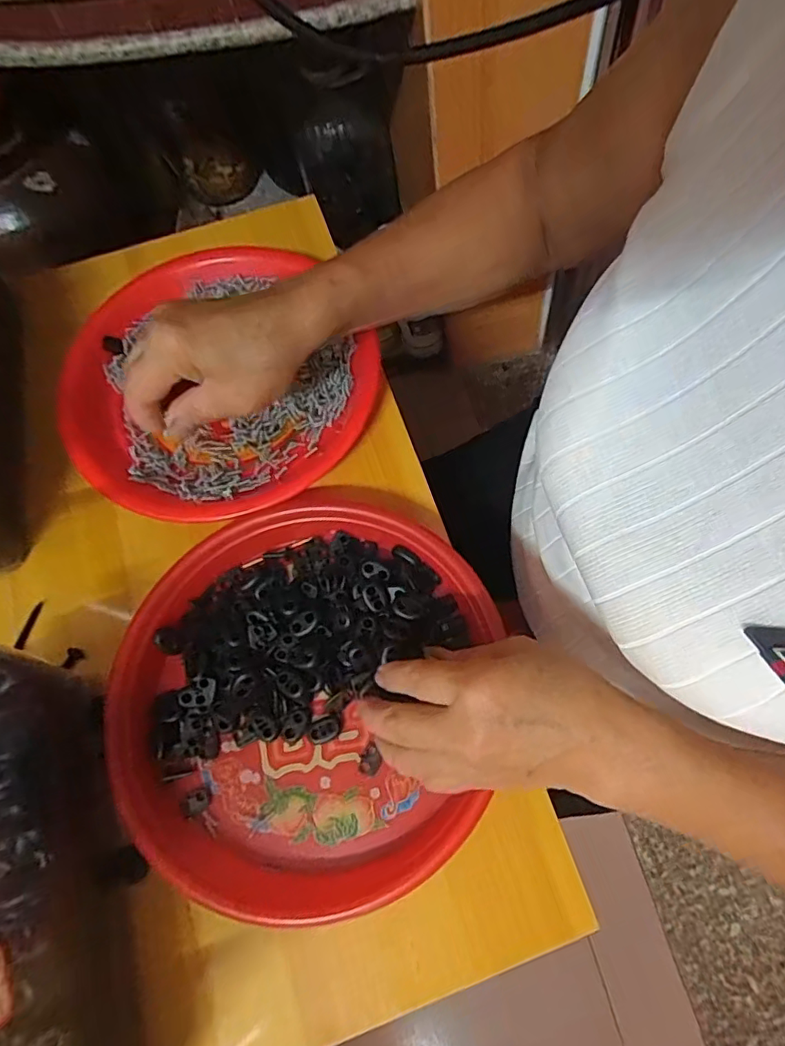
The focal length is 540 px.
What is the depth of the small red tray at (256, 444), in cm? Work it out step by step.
Edges: (58, 382), (384, 382)
True size ≈ 24.4 cm
Size in the image = 384 - 58 = 326 px
Depth = focal length * true size / size in the image = 540 * 24.4 / 326 = 40.4 cm
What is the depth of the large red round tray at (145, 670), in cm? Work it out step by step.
Edges: (307, 491), (304, 927)
True size ≈ 27.2 cm
Size in the image = sqrt((307 - 304)^2 + (927 - 491)^2) = 436 px
Depth = focal length * true size / size in the image = 540 * 27.2 / 436 = 33.7 cm
